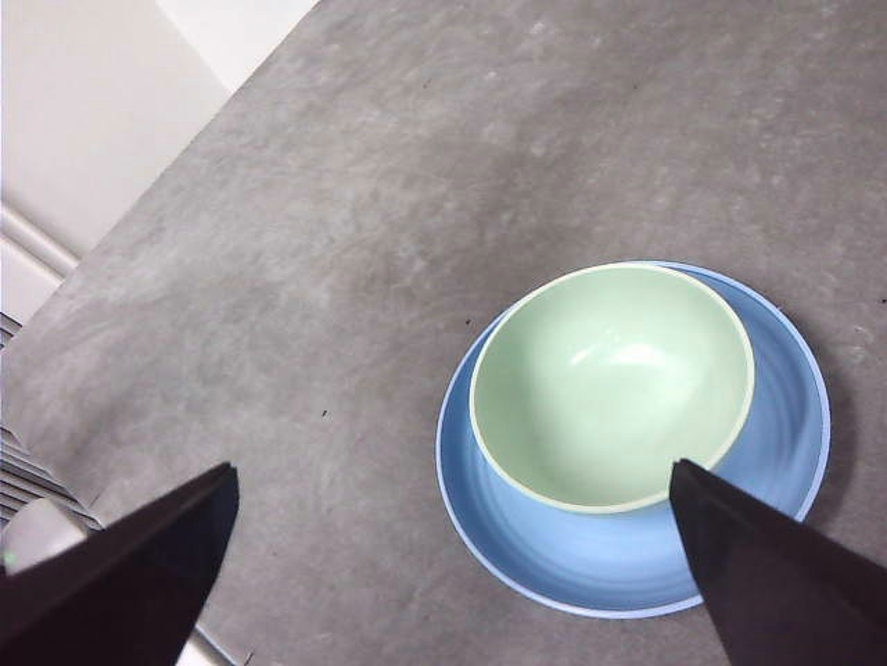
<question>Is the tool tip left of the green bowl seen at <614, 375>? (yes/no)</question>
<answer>Yes.</answer>
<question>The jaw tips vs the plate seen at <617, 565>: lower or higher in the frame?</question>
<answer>Higher.</answer>
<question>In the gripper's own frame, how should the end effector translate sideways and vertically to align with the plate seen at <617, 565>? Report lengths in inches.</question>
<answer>right 3.1 / down 5.7</answer>
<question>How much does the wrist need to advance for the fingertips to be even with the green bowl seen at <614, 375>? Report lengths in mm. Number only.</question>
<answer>229</answer>
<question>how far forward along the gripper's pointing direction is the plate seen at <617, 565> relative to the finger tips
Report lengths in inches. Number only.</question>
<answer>5.5</answer>
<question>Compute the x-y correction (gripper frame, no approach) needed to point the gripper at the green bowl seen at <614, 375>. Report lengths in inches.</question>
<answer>right 3.7 / down 3.3</answer>
